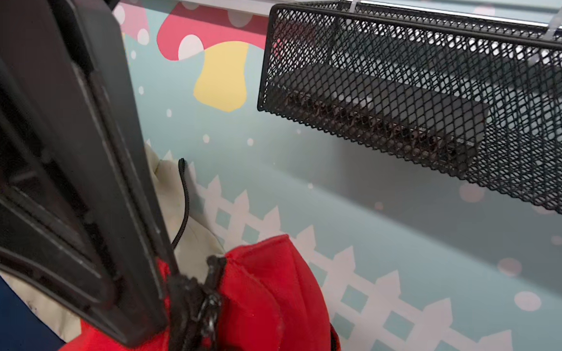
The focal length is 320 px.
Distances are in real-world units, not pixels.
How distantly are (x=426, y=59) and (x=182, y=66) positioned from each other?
42.9 centimetres

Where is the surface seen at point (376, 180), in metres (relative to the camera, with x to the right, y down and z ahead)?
(0.118, 0.007, 0.458)

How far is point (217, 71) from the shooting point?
529mm

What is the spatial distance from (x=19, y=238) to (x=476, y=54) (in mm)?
253

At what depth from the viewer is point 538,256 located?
40.2 centimetres

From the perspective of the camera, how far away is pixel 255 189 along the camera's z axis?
1.770ft

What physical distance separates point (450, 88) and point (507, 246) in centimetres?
25.1

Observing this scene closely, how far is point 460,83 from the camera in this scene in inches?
9.39

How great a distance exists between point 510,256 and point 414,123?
0.818ft

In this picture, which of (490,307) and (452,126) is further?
(490,307)

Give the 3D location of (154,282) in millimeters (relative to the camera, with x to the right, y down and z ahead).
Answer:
(-33, 26, 77)

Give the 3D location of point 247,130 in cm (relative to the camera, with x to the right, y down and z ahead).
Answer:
(-5.9, -6.8, 52.6)

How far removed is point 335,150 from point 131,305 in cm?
41.7

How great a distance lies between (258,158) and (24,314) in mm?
368

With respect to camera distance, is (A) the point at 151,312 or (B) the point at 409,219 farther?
(B) the point at 409,219

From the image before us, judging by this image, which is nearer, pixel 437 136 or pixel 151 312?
pixel 151 312

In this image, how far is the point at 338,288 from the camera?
50.8 centimetres

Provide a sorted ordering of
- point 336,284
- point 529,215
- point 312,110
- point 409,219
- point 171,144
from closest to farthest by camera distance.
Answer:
point 312,110 → point 529,215 → point 409,219 → point 336,284 → point 171,144

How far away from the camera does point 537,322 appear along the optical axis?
1.355 feet

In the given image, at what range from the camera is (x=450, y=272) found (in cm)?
44.1

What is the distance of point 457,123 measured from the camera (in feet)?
0.812

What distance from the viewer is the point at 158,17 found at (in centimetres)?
55.8

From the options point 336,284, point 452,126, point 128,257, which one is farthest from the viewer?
point 336,284
